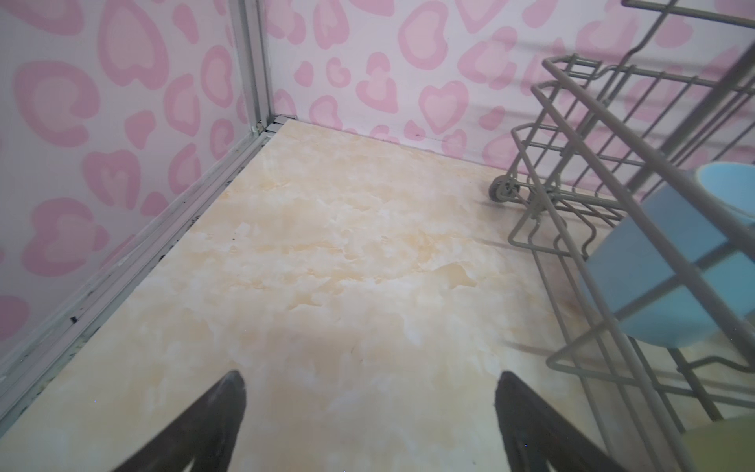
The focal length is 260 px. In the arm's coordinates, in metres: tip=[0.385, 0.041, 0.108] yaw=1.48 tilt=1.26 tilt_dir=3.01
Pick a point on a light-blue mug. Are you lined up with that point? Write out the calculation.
Light-blue mug: at (627, 268)
Where the gripper would land if lowered vertically: (342, 445)
Offset right in the image ≈ 0.190 m
Offset up in the image ≈ 0.085 m
Image right, in the arm's axes = (cos(yaw), sin(yaw)) = (cos(1.48), sin(1.48)) = (0.091, 0.996)
Image up, in the arm's axes = (-sin(yaw), cos(yaw)) = (-0.996, 0.091)
Move = offset right × image right + offset up × image up = 0.190 × (0.091, 0.996) + 0.085 × (-0.996, 0.091) = (-0.067, 0.197) m
New position = tip + move = (0.385, 0.041) + (-0.067, 0.197) = (0.318, 0.238) m
Distance to move = √((-0.067)² + 0.197²) = 0.208 m
Lined up (within 0.02 m)? 0.208 ≥ 0.02, so no
